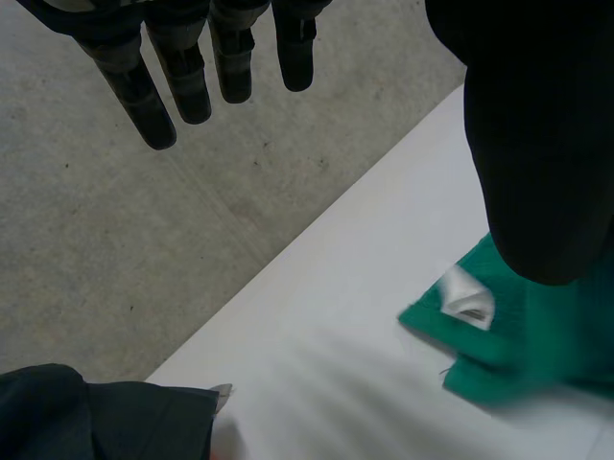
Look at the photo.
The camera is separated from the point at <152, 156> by 59cm.
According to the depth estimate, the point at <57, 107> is 53cm from the camera.
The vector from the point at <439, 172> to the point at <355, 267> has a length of 20cm.
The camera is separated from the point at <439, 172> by 54cm.
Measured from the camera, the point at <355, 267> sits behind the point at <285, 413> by 14cm.
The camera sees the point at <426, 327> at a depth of 30cm.
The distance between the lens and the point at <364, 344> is 33cm.
